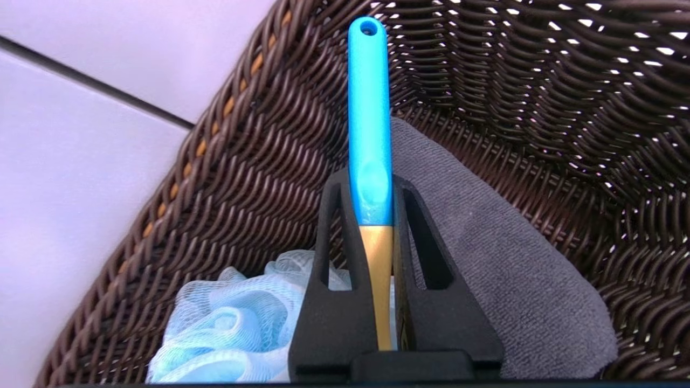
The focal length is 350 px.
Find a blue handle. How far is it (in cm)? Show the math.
Position in the image: (367, 43)
Opposite edges: (349, 121), (389, 120)
Size in pixels = √((389 − 349)² + (121 − 120)²) = 40 px
True size ≈ 1.3 cm
Distance from the camera = focal length × true size / size in pixels = 350 × 1.3 / 40 = 11.4 cm
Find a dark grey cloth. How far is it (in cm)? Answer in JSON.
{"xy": [542, 305], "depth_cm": 12.9}
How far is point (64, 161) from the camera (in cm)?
11.4
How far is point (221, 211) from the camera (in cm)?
16.0
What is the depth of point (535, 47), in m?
0.129
